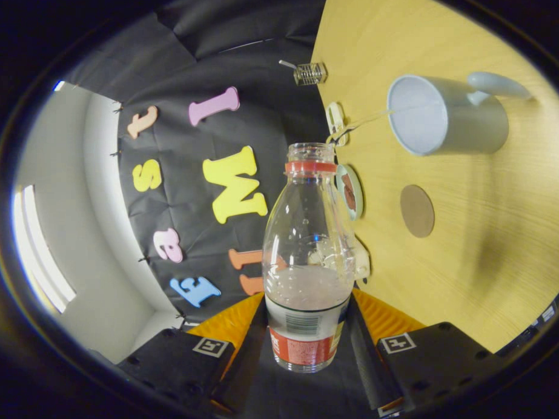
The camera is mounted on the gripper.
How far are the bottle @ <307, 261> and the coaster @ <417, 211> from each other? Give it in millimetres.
279 millimeters
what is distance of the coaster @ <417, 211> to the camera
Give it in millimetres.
269 millimeters
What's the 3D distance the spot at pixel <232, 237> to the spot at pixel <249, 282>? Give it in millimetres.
286 millimeters
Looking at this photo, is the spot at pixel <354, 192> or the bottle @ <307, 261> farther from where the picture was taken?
the spot at pixel <354, 192>
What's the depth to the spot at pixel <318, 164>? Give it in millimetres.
101 millimeters
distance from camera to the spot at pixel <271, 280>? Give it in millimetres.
105 millimeters
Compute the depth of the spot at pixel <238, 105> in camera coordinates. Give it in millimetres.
806 millimeters
